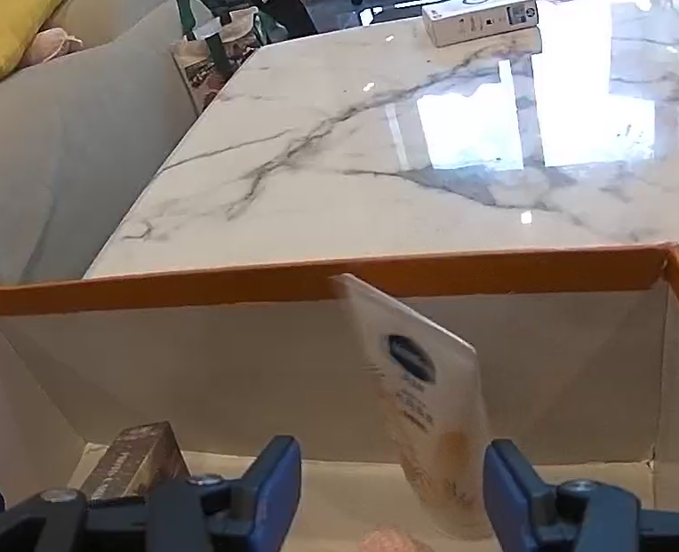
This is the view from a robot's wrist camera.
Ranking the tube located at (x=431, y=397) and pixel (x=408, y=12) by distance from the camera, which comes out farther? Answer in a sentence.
The more distant is pixel (x=408, y=12).
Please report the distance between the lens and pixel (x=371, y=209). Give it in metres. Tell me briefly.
About 0.455m from the camera.
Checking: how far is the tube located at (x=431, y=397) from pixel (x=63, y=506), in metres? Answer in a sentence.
It comes to 0.129m.
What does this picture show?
Two dark gripper fingers reach over an open box holding a pale squeeze tube and a small brown carton, with a shiny marble-patterned table and a light-coloured sofa-like seat behind.
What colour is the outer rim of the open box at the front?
The rim of the open box is orange-brown.
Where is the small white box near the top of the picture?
On the marble-patterned tabletop
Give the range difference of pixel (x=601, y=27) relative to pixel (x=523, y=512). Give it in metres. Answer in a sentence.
Pixel (x=601, y=27) is 0.528m farther back.
